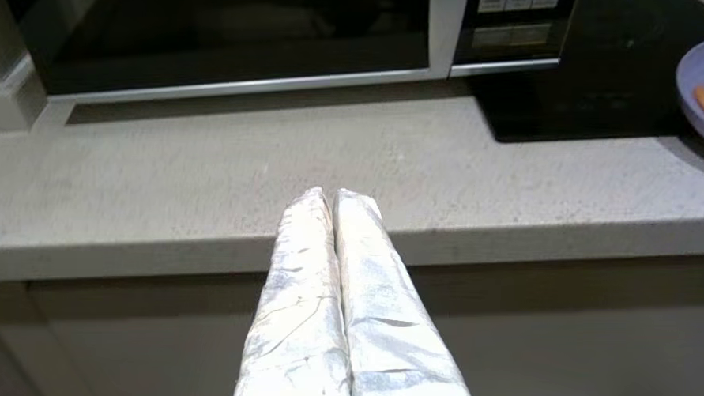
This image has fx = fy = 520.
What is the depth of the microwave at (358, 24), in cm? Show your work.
Real size ≈ 47.4 cm
Edges: (17, 24), (567, 24)
Size in pixels = 567 - 17 = 550 px
Depth = focal length * real size / size in pixels = 520 * 47.4 / 550 = 44.8 cm
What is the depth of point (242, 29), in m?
0.448
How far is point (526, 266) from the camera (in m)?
0.391
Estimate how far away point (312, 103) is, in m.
0.488
